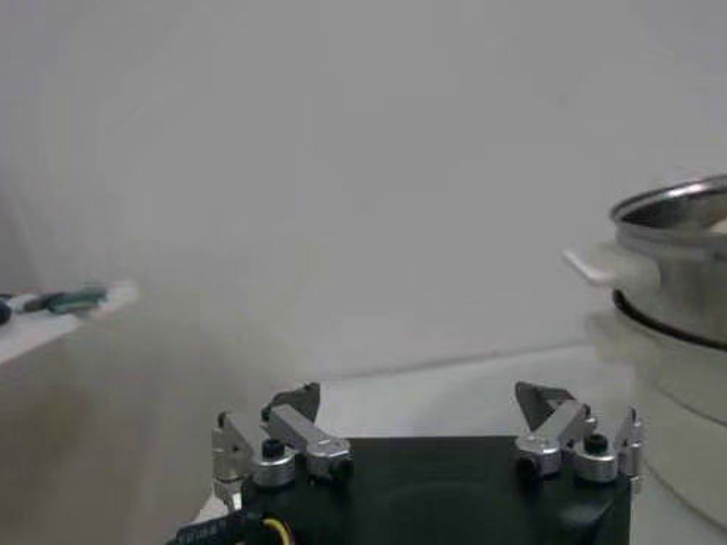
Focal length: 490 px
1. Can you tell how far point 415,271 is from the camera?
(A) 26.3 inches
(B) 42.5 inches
(A)
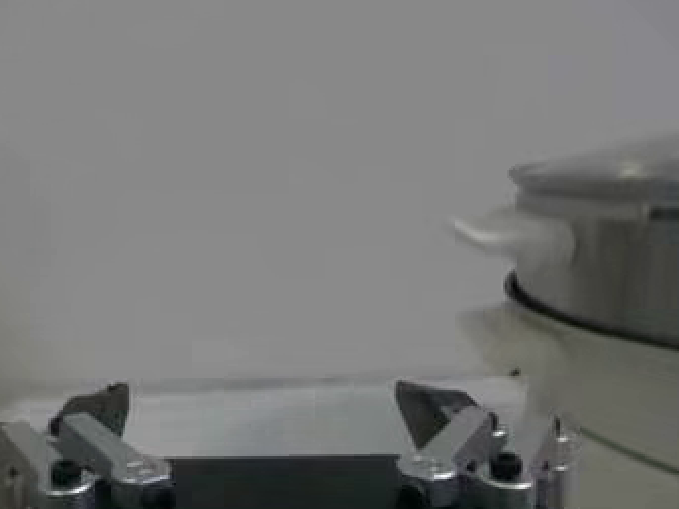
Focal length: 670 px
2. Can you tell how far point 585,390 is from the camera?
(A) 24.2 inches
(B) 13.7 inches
(B)
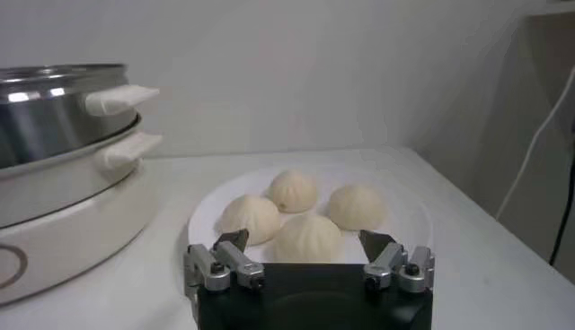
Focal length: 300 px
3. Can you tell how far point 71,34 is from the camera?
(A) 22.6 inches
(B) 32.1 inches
(A)
